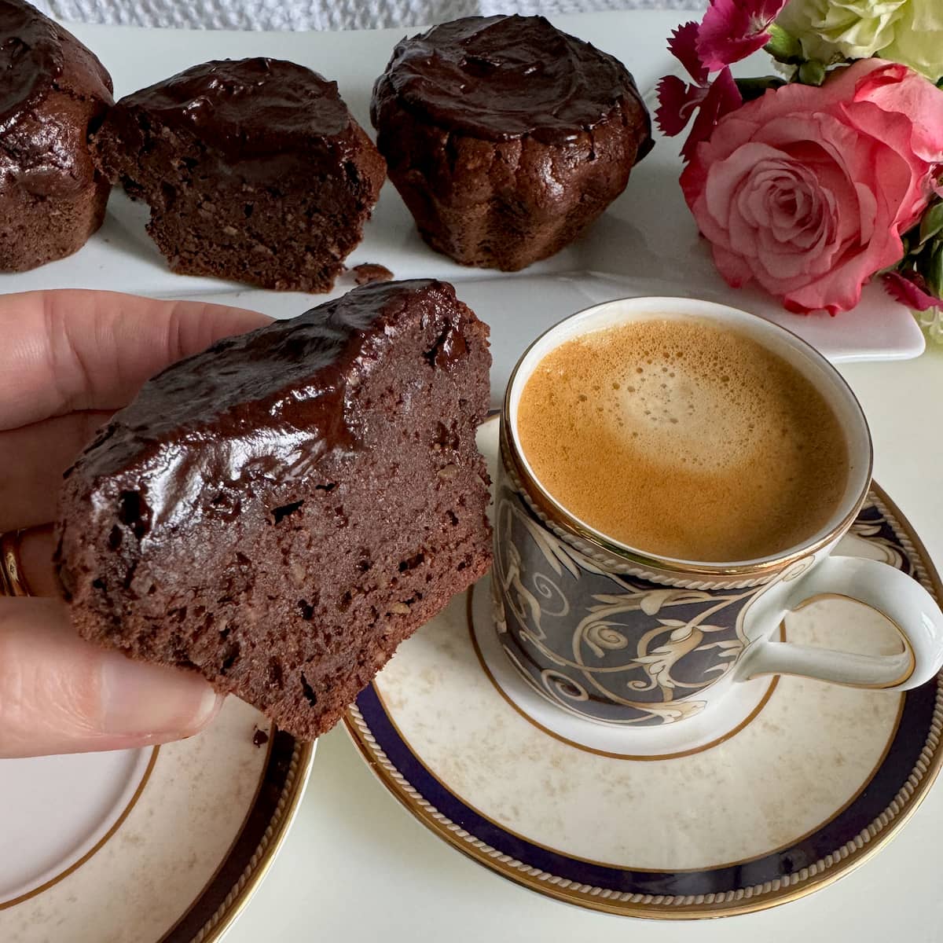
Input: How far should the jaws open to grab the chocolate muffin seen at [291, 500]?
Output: To fit around the chocolate muffin seen at [291, 500], the fingers should spread 0.066 meters.
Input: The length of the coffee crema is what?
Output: The longest measurement of the coffee crema is around 0.051 meters.
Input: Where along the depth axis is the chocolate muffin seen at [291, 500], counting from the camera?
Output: From the viewpoint of this photo, the chocolate muffin seen at [291, 500] is 0.191 meters away.
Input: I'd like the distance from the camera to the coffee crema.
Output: From the viewpoint of this photo, the coffee crema is 0.220 meters away.
